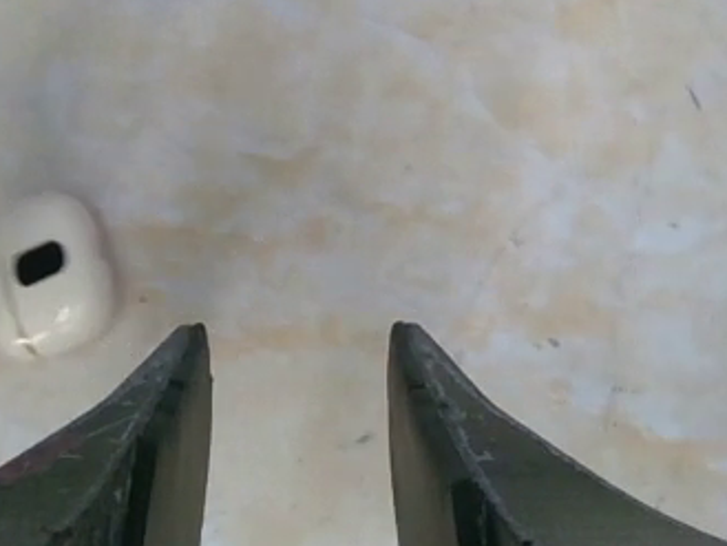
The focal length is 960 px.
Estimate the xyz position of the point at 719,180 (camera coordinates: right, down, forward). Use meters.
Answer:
(0.104, -0.028, 0.284)

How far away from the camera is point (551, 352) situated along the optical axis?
288 millimetres

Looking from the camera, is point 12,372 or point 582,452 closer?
point 582,452

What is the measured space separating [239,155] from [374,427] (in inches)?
3.97

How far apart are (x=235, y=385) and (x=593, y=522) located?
240 mm

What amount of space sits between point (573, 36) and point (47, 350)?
19.6 cm

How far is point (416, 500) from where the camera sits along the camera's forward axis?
0.112 m

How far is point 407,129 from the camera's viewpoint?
1.012 feet

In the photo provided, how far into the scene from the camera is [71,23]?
0.345 m

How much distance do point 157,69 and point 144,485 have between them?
267 millimetres

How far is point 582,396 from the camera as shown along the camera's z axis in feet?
0.932

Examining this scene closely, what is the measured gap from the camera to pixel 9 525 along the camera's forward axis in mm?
75

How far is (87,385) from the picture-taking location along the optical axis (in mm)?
322

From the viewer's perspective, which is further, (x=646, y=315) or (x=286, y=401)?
(x=286, y=401)

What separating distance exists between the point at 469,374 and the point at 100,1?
191 mm

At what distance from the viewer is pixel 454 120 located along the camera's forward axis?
0.305 m

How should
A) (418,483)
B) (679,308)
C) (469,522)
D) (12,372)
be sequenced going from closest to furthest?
(469,522) → (418,483) → (679,308) → (12,372)

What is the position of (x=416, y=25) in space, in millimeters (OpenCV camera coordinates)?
(17, -82, 313)

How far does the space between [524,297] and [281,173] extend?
0.089 meters

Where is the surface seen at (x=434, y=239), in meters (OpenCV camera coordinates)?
(0.022, -0.011, 0.301)

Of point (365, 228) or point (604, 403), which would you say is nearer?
point (604, 403)

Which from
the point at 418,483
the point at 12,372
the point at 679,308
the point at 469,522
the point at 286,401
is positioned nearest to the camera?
the point at 469,522

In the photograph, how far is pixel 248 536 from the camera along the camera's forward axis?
30.1cm
